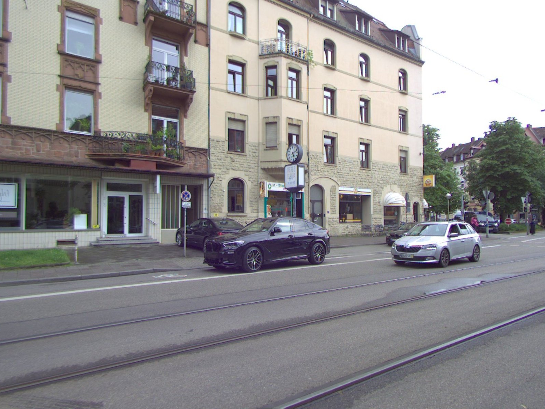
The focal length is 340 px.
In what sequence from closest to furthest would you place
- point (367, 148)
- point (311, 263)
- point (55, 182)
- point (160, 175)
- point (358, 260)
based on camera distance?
point (311, 263) < point (358, 260) < point (160, 175) < point (55, 182) < point (367, 148)

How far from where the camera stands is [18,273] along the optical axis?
8.88 m

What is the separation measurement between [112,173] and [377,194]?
19.9 meters

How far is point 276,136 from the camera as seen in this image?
67.9 feet

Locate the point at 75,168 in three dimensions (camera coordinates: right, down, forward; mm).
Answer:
(-9075, -1571, 15371)

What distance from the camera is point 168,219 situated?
18.1m

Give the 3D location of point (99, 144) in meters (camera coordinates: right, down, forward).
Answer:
(-8.24, -2.77, 16.00)

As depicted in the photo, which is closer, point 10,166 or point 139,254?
point 139,254

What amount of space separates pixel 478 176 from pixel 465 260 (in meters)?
39.1

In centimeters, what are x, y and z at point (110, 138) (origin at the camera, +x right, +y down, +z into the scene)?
(-784, -310, 1626)

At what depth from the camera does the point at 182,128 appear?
18.4 m

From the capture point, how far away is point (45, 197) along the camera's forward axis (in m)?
19.0

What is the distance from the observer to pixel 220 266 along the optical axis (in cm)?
1086

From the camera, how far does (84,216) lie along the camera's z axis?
18.0m

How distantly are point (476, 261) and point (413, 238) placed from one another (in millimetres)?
2001

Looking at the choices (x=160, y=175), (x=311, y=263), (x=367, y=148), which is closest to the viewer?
(x=311, y=263)

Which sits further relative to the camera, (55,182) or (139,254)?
(55,182)

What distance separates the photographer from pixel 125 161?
53.5 feet

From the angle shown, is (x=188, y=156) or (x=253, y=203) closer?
(x=188, y=156)

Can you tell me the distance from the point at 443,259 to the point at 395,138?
789 inches

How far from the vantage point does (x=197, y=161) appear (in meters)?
18.7

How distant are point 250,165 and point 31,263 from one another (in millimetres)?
12905

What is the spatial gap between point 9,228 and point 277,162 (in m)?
13.6
